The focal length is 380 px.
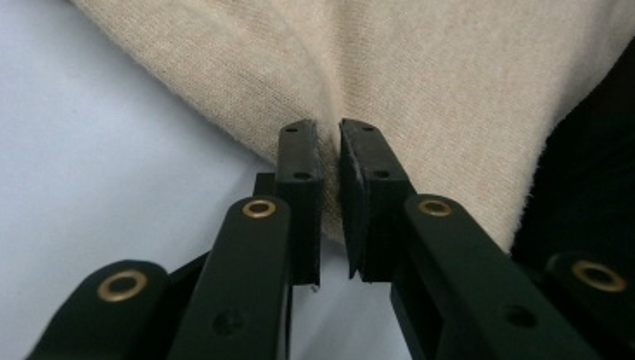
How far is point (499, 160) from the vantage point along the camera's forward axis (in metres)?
0.113

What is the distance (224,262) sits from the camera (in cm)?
6.2

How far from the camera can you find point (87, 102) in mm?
118

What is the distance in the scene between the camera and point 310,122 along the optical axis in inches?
4.17

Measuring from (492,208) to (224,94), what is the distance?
0.082 meters

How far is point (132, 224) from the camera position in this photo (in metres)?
0.107

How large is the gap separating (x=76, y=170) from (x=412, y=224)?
0.099 metres

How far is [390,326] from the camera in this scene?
10.6cm

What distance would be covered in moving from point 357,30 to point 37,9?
0.370 feet

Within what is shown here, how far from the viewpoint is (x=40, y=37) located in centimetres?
12.5

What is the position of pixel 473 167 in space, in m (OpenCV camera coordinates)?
(0.045, -0.004, 0.110)

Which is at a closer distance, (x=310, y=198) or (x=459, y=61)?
(x=310, y=198)

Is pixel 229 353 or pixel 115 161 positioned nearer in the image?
pixel 229 353

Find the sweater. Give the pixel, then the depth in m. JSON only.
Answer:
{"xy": [372, 47], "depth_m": 0.120}

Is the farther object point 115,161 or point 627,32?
point 627,32

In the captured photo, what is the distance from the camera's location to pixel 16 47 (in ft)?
0.400

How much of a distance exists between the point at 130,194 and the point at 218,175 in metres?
0.026

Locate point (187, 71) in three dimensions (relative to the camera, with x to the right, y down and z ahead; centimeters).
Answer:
(-3.7, -3.1, 10.7)
